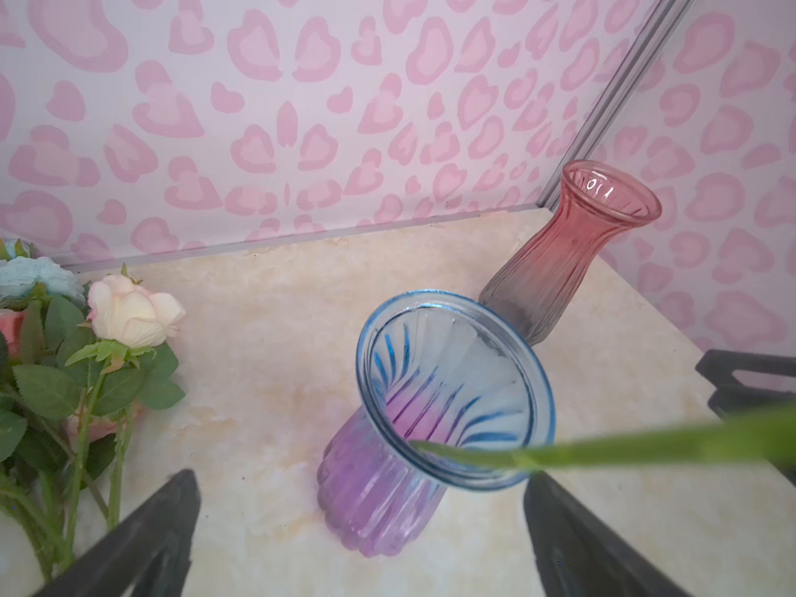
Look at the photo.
### From the wrist camera's view, if the gripper slides right, is it moving toward or away from the red vase located at x=551, y=268? Return JSON.
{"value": "toward"}

### Seen from the camera, does reaching the green stem located at x=124, y=434 from its right put the hand between the red vase located at x=551, y=268 and the green stem located at x=124, y=434? Return JSON.
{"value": "yes"}

